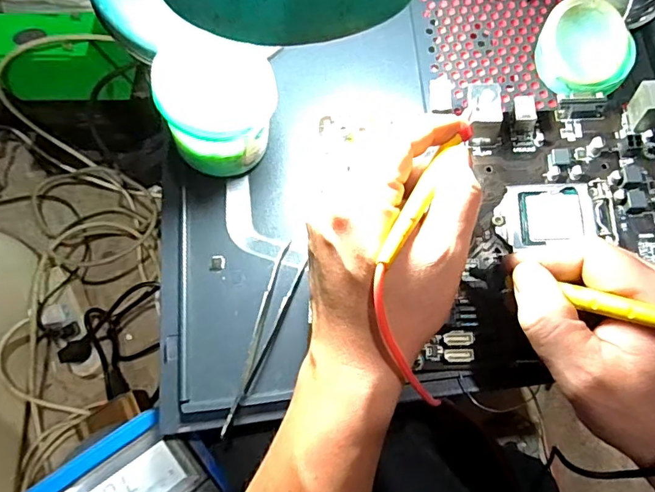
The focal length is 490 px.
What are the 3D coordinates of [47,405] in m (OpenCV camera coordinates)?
(-0.396, 0.232, 0.808)

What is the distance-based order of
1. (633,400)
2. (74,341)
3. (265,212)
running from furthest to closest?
(74,341)
(265,212)
(633,400)

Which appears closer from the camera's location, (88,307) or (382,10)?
(382,10)

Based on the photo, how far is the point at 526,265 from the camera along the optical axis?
22.4cm

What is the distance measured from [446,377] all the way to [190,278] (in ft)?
0.548

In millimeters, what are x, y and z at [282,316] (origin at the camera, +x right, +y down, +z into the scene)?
(-25, 42, 303)

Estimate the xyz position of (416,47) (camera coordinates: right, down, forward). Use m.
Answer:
(0.064, -0.142, 0.342)

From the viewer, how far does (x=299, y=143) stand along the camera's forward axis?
1.104 feet

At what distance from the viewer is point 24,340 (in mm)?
781

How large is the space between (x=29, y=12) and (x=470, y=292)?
2.275ft

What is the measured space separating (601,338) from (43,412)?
826 mm

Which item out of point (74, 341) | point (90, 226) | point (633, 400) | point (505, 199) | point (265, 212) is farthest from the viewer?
point (90, 226)

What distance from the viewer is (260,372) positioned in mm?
298

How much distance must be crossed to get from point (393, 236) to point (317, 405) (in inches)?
3.29

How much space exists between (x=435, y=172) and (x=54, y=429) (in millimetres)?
786

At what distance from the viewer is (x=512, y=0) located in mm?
338

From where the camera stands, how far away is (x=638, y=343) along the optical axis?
0.187 metres

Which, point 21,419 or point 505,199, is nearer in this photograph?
point 505,199

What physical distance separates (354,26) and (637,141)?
0.205 m

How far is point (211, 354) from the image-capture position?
30.9cm

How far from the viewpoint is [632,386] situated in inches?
7.26

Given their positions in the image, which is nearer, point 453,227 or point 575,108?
point 453,227

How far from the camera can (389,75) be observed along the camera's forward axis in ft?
1.122
